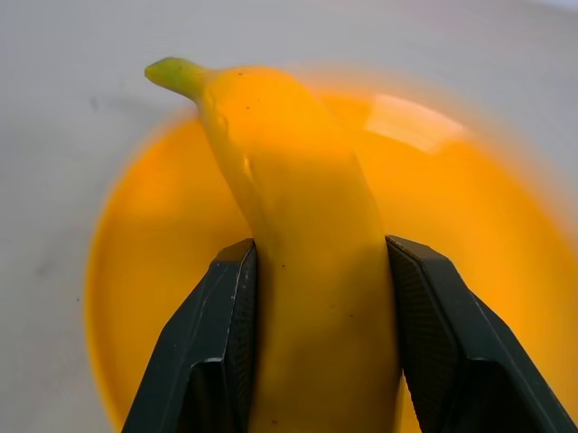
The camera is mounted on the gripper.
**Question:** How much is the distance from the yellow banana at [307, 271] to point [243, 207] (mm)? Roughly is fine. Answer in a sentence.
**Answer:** The vector from the yellow banana at [307, 271] to point [243, 207] has a length of 25 millimeters.

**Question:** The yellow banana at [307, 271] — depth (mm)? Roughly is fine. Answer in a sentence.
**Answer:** The camera's distance to the yellow banana at [307, 271] comes out to 82 millimeters.

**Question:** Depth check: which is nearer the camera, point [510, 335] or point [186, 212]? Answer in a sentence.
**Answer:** In this photo, of point [510, 335] and point [186, 212], the one closer to the camera is point [510, 335].

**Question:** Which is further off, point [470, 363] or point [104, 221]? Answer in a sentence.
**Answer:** Ranking point [470, 363] and point [104, 221] by depth, the farther comes out as point [104, 221].

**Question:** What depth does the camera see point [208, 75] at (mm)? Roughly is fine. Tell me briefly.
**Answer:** The distance from the camera to point [208, 75] is 105 millimeters.

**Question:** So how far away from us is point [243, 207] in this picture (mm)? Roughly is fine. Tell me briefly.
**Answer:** The camera's distance to point [243, 207] comes out to 93 millimeters.

